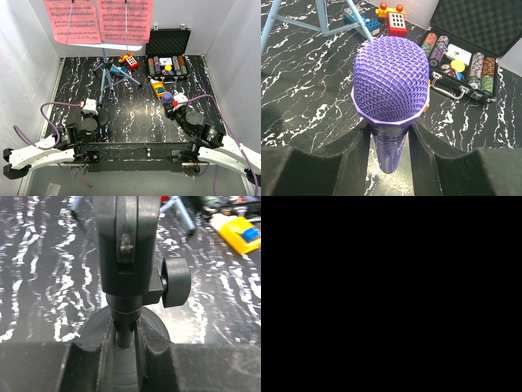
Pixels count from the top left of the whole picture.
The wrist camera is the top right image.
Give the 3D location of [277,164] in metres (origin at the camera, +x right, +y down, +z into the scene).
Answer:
(-0.023, 0.013, 0.032)

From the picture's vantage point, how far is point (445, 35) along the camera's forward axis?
0.598m

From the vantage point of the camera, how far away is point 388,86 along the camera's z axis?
7.5 centimetres

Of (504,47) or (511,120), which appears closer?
(511,120)

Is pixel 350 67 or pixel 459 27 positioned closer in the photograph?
pixel 350 67

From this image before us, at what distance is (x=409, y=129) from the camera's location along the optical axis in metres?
0.128

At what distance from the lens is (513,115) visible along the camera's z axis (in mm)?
520

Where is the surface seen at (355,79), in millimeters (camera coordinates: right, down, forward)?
(-19, -11, 84)

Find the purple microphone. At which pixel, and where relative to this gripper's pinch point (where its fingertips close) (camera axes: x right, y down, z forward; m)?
(391,77), offset (0.001, -0.030, -0.075)

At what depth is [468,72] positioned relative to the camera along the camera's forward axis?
0.547m

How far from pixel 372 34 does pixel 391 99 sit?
0.561 metres

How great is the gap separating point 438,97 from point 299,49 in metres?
0.451

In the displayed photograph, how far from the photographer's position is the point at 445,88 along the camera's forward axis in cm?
52.0

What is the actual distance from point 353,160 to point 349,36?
22.03 inches

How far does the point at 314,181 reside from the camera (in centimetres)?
4.5

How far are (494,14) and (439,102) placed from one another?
0.349 meters

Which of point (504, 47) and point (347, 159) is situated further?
point (504, 47)

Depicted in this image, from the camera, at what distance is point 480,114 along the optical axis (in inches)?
19.45
